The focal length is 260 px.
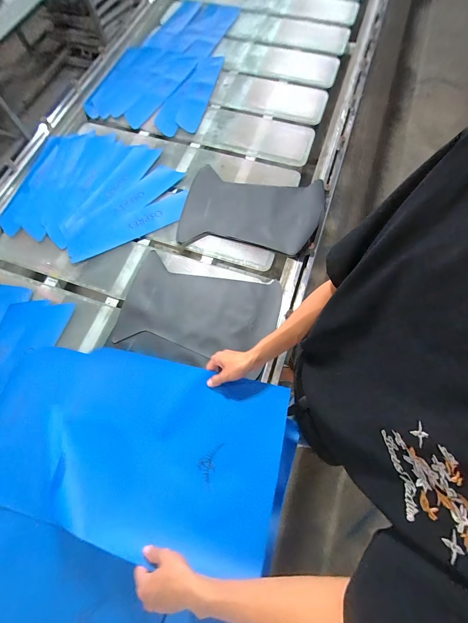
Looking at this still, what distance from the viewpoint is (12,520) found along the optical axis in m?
0.63

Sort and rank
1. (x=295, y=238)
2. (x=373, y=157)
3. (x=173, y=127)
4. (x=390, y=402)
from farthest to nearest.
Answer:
1. (x=373, y=157)
2. (x=173, y=127)
3. (x=295, y=238)
4. (x=390, y=402)

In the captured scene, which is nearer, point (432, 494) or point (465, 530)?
point (465, 530)

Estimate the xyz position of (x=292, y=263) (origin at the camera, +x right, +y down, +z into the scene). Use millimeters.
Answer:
(187, -156, 837)

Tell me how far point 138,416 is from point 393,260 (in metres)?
0.61

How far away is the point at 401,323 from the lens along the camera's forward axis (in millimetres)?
291

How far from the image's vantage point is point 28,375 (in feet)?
2.28

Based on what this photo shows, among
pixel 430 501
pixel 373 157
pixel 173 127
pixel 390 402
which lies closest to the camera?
pixel 430 501

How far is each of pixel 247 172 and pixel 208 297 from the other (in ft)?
1.75

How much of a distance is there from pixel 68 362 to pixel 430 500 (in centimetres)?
77.0

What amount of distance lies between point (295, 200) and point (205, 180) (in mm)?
337

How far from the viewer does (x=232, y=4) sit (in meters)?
1.41

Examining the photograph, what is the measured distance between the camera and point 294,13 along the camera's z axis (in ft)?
4.54

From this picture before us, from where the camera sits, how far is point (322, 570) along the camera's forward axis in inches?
44.61

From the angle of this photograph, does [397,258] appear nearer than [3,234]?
Yes

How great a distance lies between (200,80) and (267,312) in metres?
1.15

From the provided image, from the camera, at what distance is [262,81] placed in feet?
3.79

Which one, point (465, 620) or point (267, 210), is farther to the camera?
point (267, 210)

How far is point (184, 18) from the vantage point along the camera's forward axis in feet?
4.40

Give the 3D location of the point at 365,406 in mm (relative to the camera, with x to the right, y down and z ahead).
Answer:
(165, 120, 326)

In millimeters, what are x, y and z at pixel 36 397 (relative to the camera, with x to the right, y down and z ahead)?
(-510, 224, 674)

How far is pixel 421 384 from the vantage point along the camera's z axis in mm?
251

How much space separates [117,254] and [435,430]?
0.89 meters
